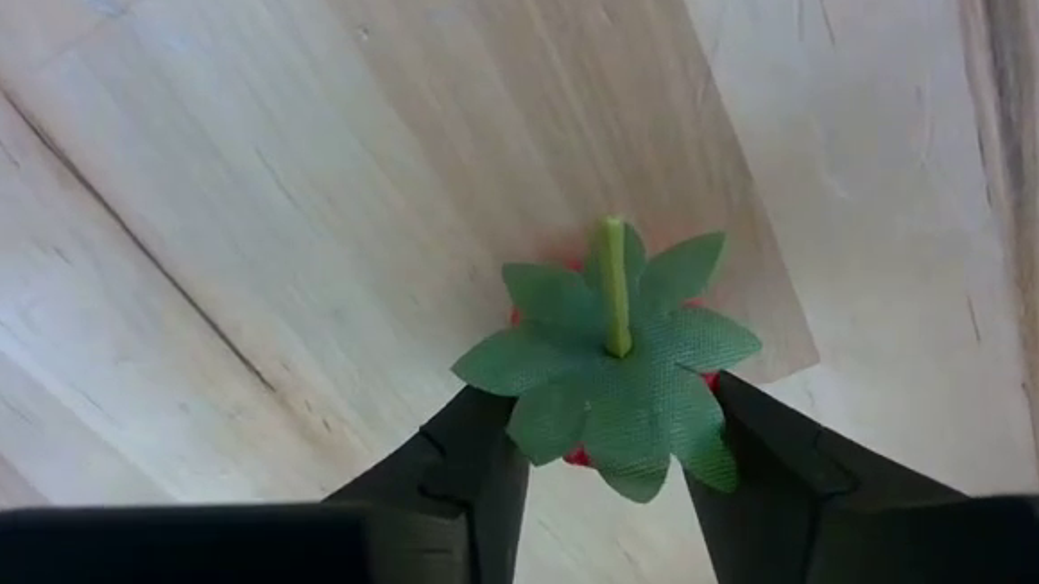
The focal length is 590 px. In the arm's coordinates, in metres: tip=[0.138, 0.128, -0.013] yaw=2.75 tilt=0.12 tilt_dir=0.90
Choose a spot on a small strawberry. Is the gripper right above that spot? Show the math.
Small strawberry: at (608, 353)
Going straight down, the gripper lands at: (613, 386)
Error right in the image ≈ -0.003 m
Error up in the image ≈ 0.019 m
Image right, in the arm's axes = (cos(yaw), sin(yaw)) = (cos(2.75), sin(2.75)) = (-0.924, 0.382)
Image up, in the arm's axes = (-sin(yaw), cos(yaw)) = (-0.382, -0.924)
Move = error right · image right + error up · image up = -0.003 · (-0.924, 0.382) + 0.019 · (-0.382, -0.924) = (-0.004, -0.019) m
New position = tip + move = (0.138, 0.128) + (-0.004, -0.019) = (0.134, 0.109) m
Length of the move = √((-0.004)² + (-0.019)²) = 0.019 m
Lined up (within 0.02 m)? 0.019 < 0.02, so yes
